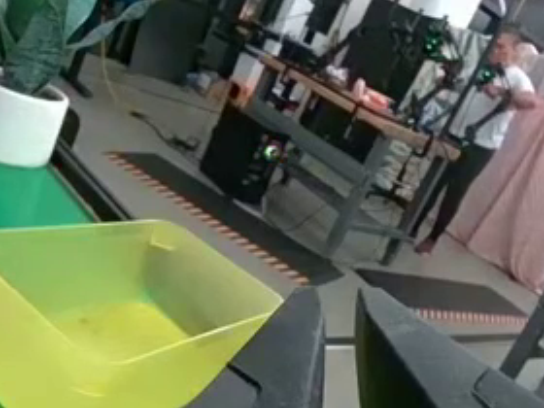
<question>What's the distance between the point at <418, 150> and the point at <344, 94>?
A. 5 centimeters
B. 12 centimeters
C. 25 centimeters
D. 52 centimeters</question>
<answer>D.</answer>
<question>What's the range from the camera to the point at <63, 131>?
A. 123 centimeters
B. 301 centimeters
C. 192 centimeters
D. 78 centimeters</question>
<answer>D.</answer>
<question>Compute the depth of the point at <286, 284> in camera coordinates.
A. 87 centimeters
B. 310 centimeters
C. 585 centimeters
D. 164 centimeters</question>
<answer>B.</answer>
